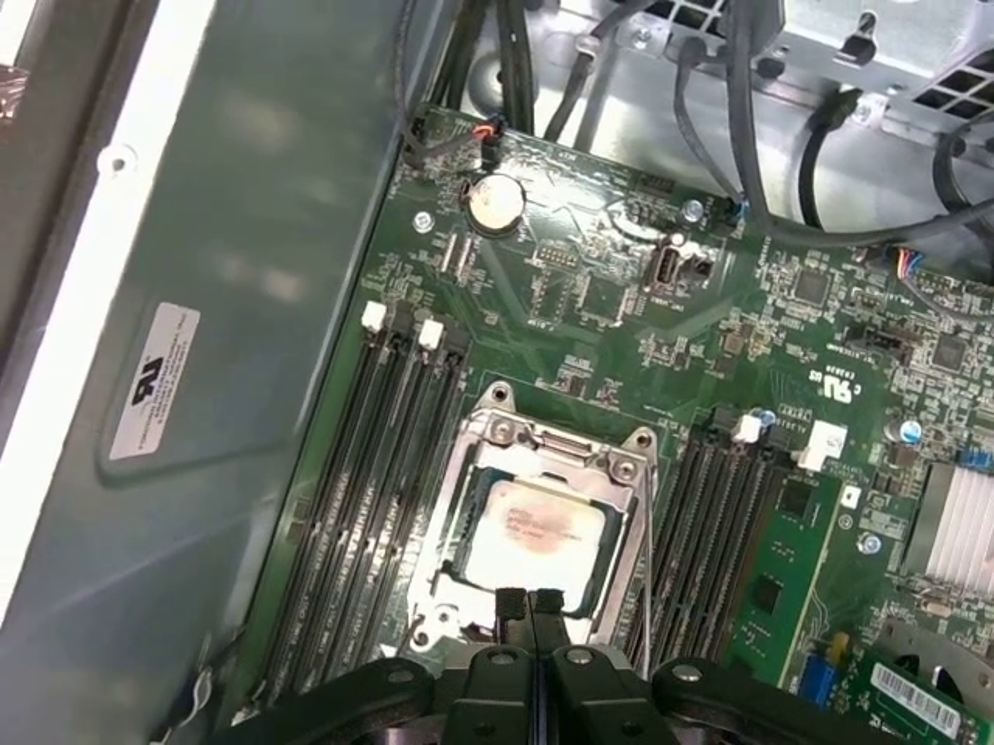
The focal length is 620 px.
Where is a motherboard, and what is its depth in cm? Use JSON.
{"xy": [623, 402], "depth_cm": 22.8}
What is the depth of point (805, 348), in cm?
23.0
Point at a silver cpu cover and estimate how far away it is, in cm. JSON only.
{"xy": [544, 505], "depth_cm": 21.8}
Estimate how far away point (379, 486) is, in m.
0.223
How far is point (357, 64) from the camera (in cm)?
16.5
